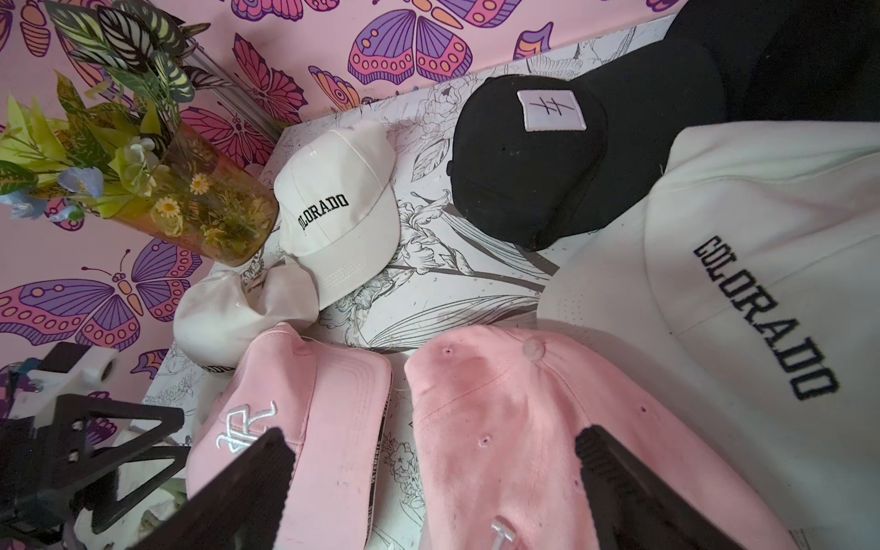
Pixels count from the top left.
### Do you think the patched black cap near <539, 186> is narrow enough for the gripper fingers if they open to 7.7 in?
Yep

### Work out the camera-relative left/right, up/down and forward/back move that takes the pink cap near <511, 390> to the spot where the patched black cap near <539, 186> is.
Right 1.1 in; up 5.4 in; forward 1.1 in

